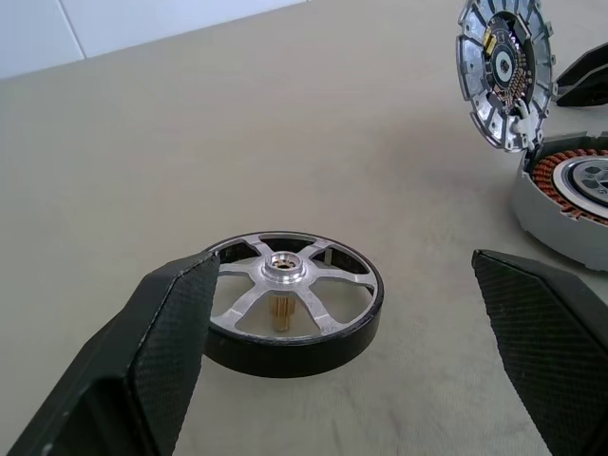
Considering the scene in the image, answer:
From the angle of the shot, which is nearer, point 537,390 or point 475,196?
point 537,390

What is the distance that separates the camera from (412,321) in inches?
6.48

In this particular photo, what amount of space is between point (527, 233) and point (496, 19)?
0.112 meters

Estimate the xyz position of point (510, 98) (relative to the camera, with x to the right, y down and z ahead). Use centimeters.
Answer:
(11.0, -7.1, 19.9)

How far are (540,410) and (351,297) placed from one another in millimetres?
103

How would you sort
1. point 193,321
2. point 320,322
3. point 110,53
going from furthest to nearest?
point 110,53 → point 320,322 → point 193,321

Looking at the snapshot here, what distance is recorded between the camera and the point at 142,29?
532 mm

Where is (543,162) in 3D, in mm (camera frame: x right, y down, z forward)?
(135, -38, 210)

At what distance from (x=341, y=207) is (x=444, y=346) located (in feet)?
0.328

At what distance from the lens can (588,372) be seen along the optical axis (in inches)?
2.40

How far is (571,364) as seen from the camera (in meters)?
0.065

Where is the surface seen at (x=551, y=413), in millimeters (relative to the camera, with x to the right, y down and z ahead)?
(47, 35, 70)

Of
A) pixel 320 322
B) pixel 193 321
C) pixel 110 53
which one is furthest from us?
pixel 110 53

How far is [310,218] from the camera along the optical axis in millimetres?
220

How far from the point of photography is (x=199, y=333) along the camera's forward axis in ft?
0.281

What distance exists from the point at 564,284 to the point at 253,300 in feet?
0.328

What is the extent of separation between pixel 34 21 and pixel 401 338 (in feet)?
1.871

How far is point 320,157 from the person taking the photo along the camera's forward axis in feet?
0.882

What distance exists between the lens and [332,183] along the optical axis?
0.244 metres

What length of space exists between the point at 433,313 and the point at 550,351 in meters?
0.099

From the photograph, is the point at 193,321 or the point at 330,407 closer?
the point at 193,321

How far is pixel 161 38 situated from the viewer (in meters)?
0.555

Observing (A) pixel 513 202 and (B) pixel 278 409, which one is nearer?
(B) pixel 278 409
